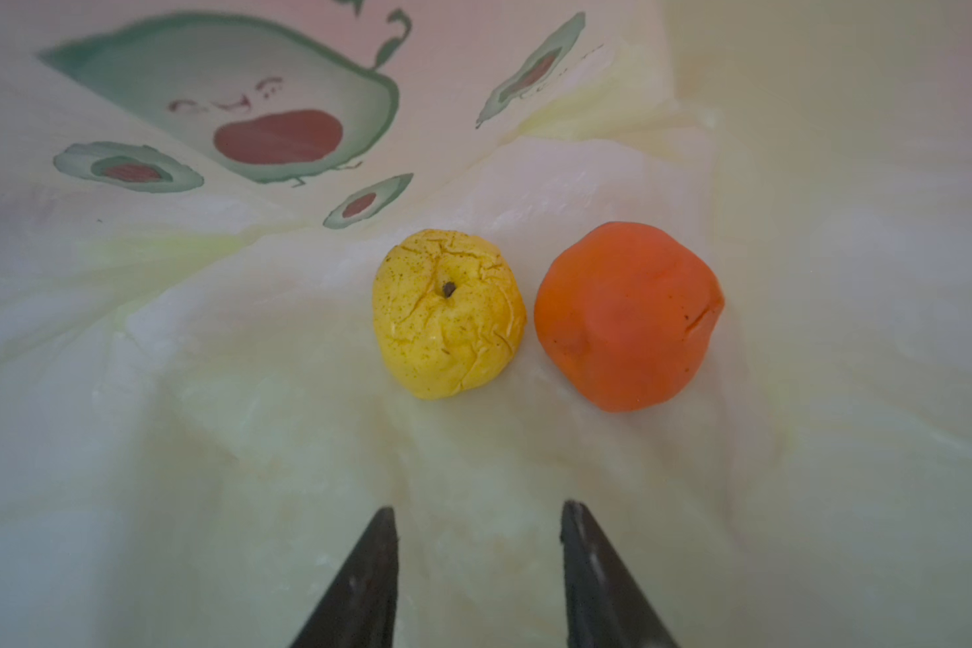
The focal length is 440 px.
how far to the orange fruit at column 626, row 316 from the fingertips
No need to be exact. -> 103 mm
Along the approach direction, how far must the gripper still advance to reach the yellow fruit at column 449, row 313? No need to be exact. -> 97 mm
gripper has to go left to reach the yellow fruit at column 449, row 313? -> yes
